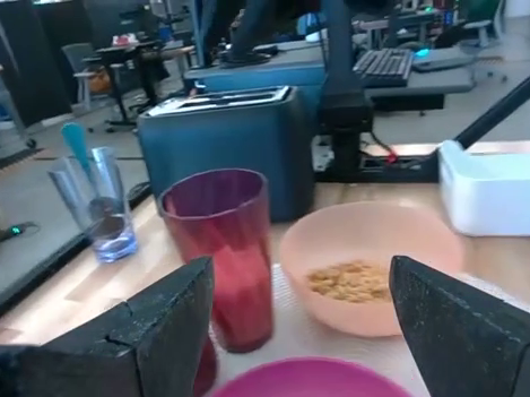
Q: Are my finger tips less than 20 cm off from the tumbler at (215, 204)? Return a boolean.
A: False
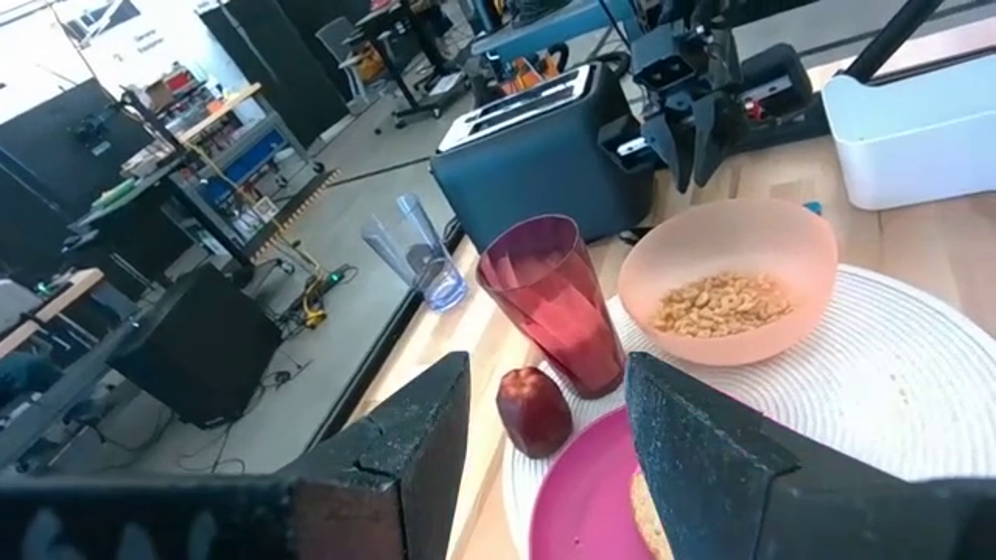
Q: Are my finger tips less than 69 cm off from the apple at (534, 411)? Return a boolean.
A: True
